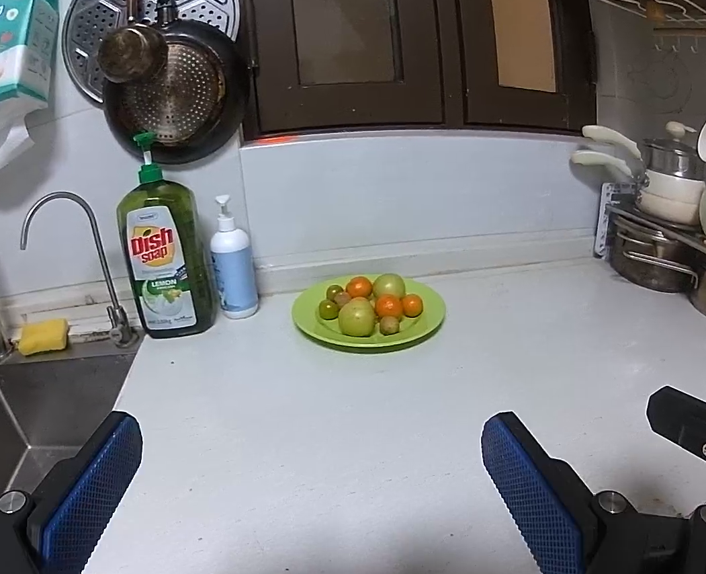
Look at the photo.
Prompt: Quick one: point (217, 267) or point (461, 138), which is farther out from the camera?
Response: point (461, 138)

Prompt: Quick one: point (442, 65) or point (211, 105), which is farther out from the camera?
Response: point (442, 65)

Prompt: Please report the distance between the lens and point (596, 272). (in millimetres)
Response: 730

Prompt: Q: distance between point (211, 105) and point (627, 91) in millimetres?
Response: 819

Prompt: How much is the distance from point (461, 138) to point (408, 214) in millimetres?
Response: 164

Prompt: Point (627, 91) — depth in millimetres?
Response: 664

